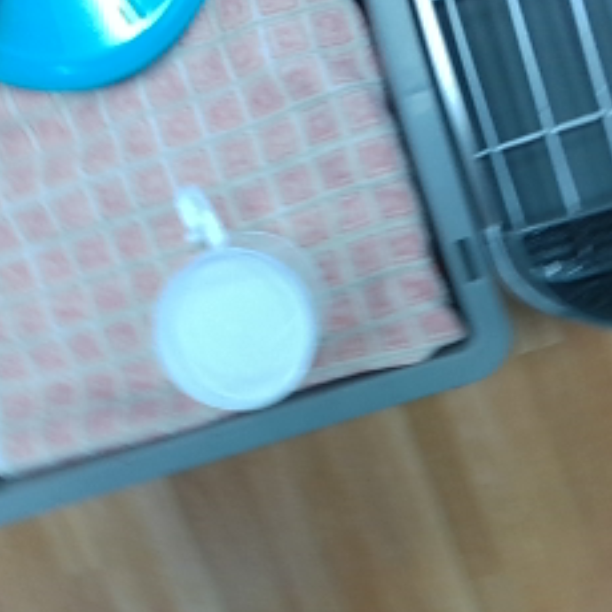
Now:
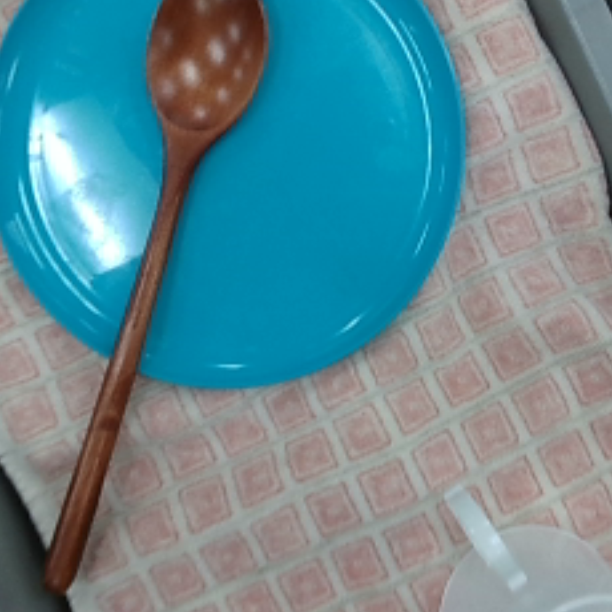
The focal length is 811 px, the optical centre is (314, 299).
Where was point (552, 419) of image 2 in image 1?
[283, 151]
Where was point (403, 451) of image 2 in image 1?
[166, 159]
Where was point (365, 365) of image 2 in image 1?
[143, 88]
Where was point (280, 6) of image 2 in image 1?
out of view
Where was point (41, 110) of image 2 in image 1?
out of view
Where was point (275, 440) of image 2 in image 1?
[75, 140]
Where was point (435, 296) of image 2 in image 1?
[202, 38]
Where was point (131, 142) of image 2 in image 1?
out of view
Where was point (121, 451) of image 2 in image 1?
out of view
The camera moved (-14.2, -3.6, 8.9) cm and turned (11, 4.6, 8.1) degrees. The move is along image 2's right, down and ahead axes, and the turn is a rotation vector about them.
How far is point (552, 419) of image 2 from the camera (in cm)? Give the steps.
Match in image 1: (283, 151)
Lens distortion: small
Corrected for the turn = (283, 151) rotated by (-11, -4.6, -8.1) degrees = (209, 318)
Parallax in x = 209 − 552 = -343 px
Pixels from centre = 209 − 314 = -105 px
Depth = (focal length × move right − pixels from centre × move ahead) / parallax = (811 × (-14.2) − (-105) × 8.9) / (-343) = (-11516.2 − (-934.5)) / (-343) = -10581.7 / (-343) = 30.9 cm
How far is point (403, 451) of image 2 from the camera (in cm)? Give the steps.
Match in image 1: (166, 159)
Lens distortion: small
Corrected for the turn = (166, 159) rotated by (-11, -4.6, -8.1) degrees = (92, 341)
Parallax in x = 92 − 403 = -311 px
Pixels from centre = 92 − 314 = -222 px
Depth = (focal length × move right − pixels from centre × move ahead) / parallax = (811 × (-14.2) − (-222) × 8.9) / (-311) = (-11516.2 − (-1975.8)) / (-311) = -9540.4 / (-311) = 30.7 cm
